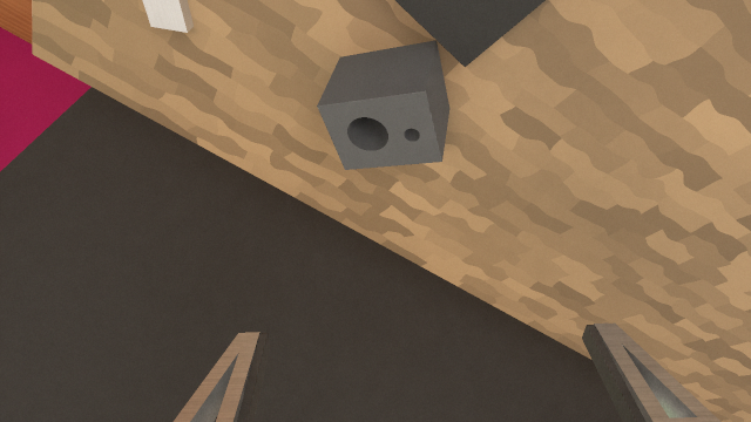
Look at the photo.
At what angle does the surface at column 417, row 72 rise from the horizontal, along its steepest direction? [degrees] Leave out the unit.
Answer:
90
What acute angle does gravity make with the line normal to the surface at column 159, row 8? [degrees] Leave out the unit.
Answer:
0
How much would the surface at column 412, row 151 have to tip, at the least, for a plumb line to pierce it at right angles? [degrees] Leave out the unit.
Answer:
0
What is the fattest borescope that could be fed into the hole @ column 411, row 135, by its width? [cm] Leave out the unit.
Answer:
1
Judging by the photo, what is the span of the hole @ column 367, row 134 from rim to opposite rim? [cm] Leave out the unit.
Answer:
3
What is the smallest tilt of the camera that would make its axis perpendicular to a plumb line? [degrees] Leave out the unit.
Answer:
40
